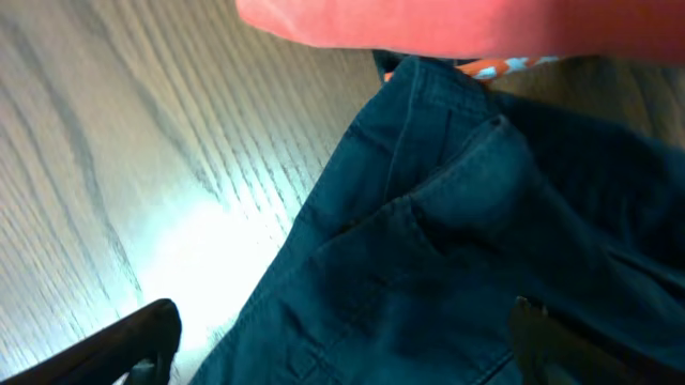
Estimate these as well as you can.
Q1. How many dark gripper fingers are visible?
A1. Two dark gripper fingers are visible.

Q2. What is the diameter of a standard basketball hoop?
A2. about 18 inches (46 cm)

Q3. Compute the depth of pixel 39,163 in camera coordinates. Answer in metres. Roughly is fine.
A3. 0.19

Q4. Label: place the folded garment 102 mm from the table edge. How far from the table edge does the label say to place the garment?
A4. 102 mm

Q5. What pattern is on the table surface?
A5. wood grain

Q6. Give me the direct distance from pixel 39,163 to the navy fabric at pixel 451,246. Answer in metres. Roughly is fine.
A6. 0.22

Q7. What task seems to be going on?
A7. The gripper seems to be handling or folding clothes.

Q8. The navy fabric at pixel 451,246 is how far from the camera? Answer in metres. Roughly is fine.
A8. 0.16

